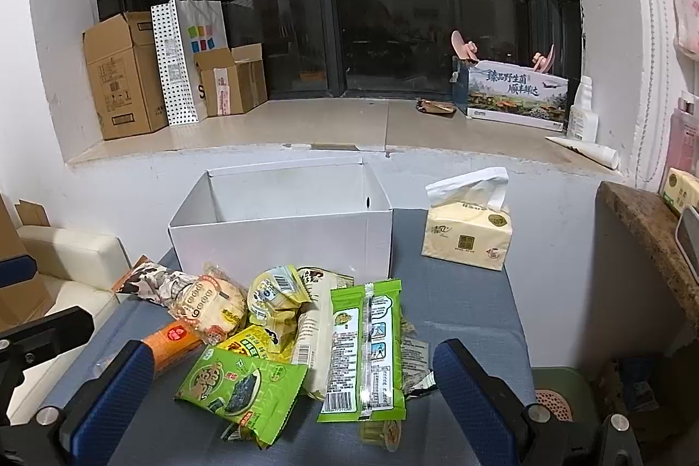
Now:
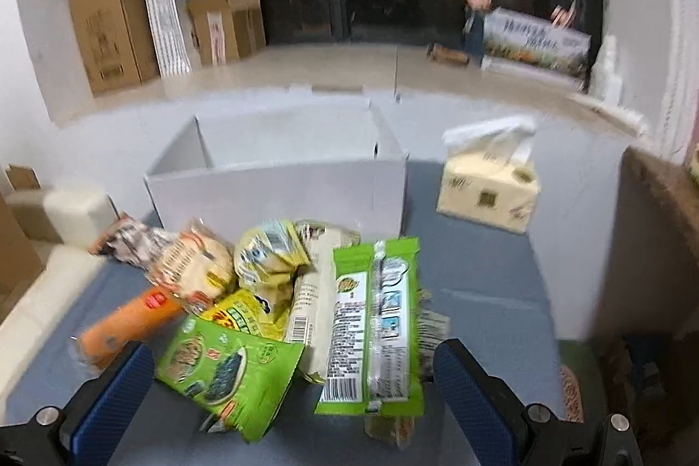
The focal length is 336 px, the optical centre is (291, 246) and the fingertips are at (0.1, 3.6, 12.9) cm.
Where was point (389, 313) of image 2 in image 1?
[376, 340]
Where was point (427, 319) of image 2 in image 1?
[409, 345]
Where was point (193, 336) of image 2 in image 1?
[212, 362]
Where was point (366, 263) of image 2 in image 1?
[357, 301]
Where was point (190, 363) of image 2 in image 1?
[211, 384]
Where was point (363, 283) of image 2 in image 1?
[355, 317]
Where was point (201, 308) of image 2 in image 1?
[217, 340]
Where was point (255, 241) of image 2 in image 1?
[265, 283]
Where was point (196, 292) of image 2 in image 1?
[213, 326]
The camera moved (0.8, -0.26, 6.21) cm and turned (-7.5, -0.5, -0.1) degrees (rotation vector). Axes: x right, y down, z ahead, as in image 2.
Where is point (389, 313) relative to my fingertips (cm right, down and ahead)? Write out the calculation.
In image 1: (376, 340)
Lens distortion: too large to triangulate
Estimated depth: about 24.5 cm
Right of the camera: about 7.5 cm
Down from the camera: about 5.1 cm
From the fingertips = (right, down, depth) - fingertips = (7.5, 5.1, 24.5) - (0.1, 3.6, 12.9) = (7.4, 1.5, 11.6) cm
Between the fingers? no
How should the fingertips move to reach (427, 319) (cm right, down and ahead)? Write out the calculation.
In image 1: (409, 345)
Lens distortion: too large to triangulate
Estimated depth: about 25.6 cm
Right of the camera: about 11.3 cm
Down from the camera: about 6.1 cm
From the fingertips = (right, down, depth) - fingertips = (11.3, 6.1, 25.6) - (0.1, 3.6, 12.9) = (11.2, 2.5, 12.7) cm
Between the fingers? no
